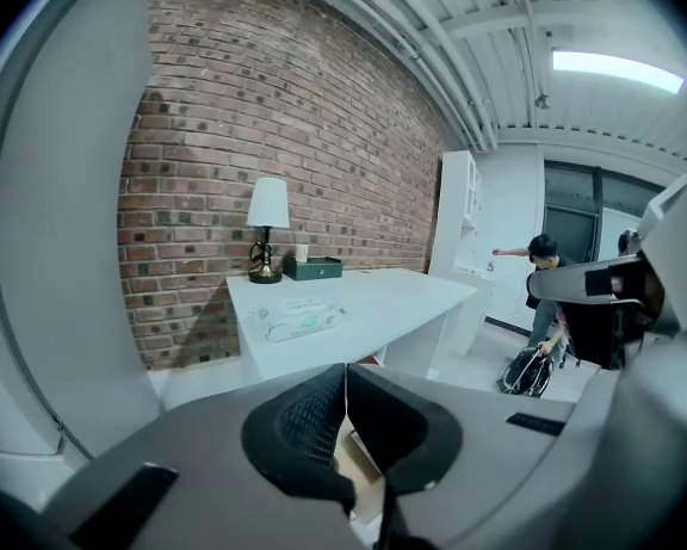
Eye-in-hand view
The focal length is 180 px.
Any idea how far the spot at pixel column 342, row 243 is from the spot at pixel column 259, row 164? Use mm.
608 millimetres
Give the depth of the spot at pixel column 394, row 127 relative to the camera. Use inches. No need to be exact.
44 inches
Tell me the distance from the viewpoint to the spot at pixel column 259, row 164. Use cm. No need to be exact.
66 centimetres
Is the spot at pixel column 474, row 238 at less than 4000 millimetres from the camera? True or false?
True
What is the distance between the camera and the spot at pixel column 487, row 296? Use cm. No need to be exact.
137 centimetres
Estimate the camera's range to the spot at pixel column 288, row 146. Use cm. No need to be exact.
71 centimetres
